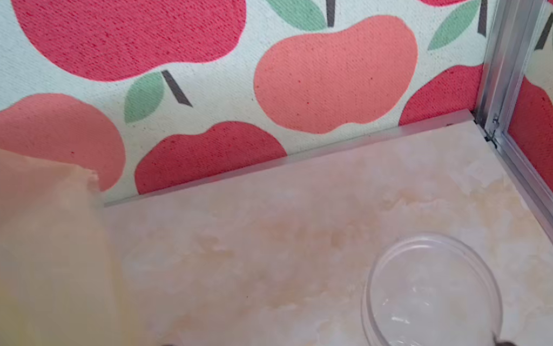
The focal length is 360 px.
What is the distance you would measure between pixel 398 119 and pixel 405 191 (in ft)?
0.41

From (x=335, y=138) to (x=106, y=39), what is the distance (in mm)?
271

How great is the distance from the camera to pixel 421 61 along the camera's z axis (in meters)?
0.41

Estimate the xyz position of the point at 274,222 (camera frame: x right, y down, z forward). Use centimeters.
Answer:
(0.1, 4.7, 38.7)

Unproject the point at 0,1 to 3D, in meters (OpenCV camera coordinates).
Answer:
(-0.226, -0.134, 0.336)

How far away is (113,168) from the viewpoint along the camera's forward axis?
0.47 meters

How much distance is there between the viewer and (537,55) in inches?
14.26

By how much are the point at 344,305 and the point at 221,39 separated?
0.873ft

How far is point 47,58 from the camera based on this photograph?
37.1 centimetres

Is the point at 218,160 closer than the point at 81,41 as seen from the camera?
No

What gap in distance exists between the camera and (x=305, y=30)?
0.37 meters

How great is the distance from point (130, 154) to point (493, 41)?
0.44 m

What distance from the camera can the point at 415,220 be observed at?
349mm

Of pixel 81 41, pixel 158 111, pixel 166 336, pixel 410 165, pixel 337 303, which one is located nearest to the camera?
pixel 337 303

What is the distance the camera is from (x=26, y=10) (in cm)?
34.2

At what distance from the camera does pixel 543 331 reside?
0.27m

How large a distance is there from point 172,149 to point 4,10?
0.19 metres

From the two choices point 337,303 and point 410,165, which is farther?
point 410,165

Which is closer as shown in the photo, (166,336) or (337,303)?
(337,303)

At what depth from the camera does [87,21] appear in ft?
1.16

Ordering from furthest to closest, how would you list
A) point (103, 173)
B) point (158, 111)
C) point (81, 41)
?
point (103, 173), point (158, 111), point (81, 41)

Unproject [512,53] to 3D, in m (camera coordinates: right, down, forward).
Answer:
(0.271, -0.128, 0.375)

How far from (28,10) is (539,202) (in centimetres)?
54.1
